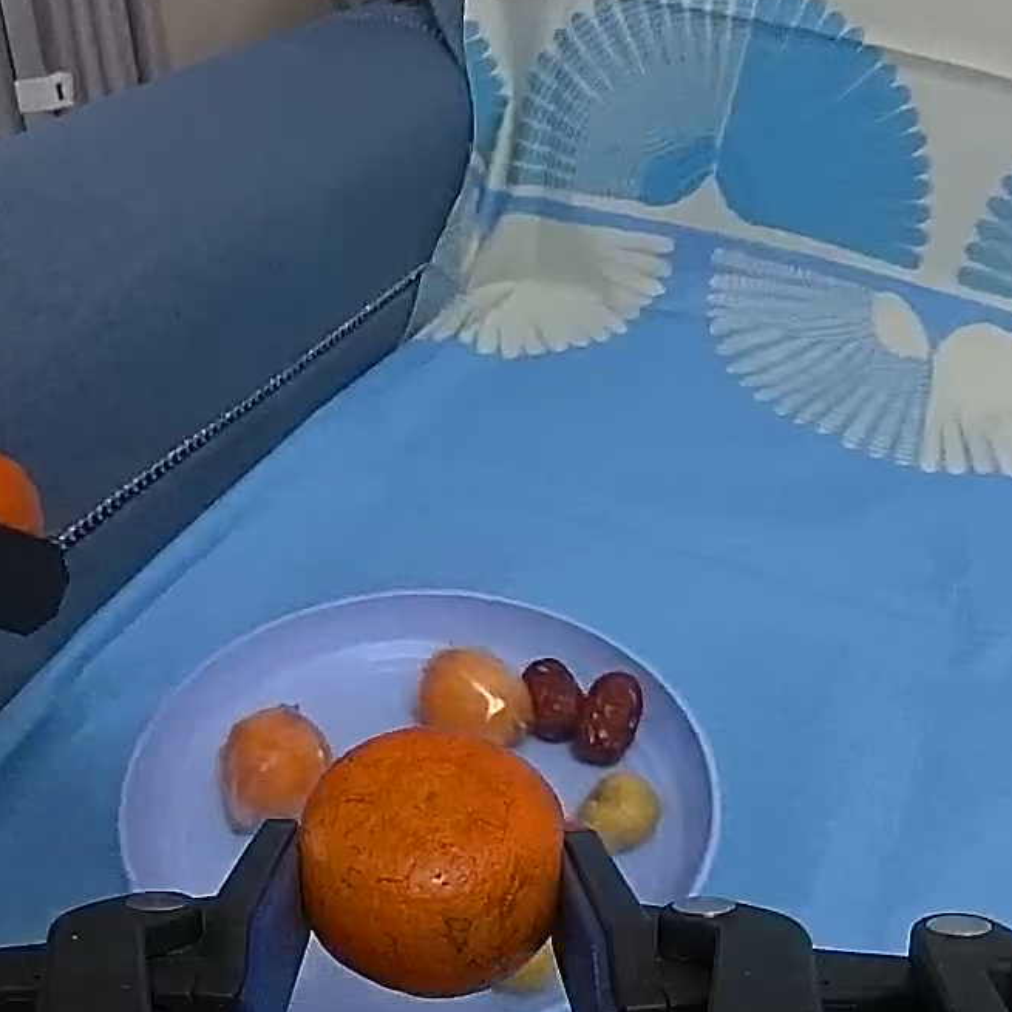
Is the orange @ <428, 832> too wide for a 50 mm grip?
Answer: No.
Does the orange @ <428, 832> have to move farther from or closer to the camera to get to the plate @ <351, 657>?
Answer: farther
